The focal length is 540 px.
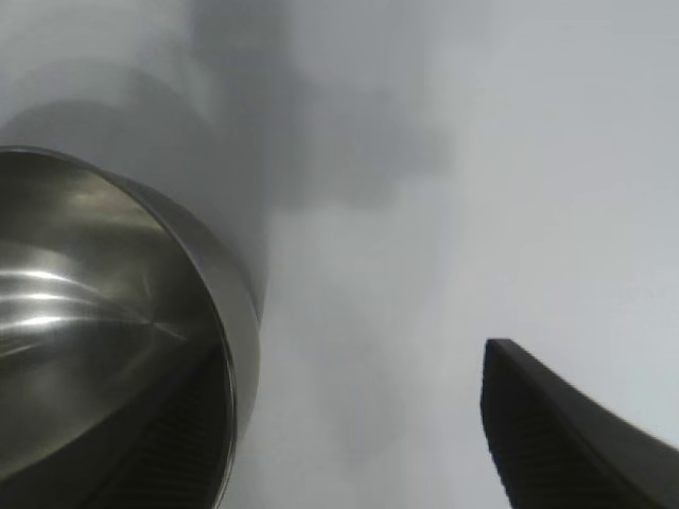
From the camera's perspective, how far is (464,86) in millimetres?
284

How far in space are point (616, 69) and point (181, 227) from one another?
22.2cm

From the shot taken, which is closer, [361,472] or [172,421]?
[172,421]

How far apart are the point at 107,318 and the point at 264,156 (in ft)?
0.448

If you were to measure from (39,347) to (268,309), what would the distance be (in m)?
0.139

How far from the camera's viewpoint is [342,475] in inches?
12.20

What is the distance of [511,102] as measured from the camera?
0.918ft

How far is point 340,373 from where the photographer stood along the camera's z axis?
307 mm

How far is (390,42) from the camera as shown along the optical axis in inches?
11.47

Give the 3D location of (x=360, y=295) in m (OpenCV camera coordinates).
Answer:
(0.010, 0.029, 0.302)

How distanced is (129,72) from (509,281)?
24.8 cm

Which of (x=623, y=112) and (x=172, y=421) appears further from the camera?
(x=623, y=112)

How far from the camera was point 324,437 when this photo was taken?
0.311 m

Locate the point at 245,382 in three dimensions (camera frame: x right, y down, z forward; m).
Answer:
(-0.044, 0.063, 0.248)

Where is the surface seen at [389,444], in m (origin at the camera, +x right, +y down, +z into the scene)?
(0.026, 0.112, 0.303)

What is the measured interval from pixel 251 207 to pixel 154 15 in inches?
4.97

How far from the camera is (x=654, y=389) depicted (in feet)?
0.893

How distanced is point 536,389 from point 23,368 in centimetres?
32.0

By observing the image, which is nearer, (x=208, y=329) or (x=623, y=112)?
(x=623, y=112)

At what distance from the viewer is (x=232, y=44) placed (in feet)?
1.018

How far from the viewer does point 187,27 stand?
12.43 inches

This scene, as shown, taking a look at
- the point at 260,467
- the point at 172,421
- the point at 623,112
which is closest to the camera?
the point at 172,421

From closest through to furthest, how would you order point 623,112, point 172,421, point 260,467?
point 172,421
point 623,112
point 260,467
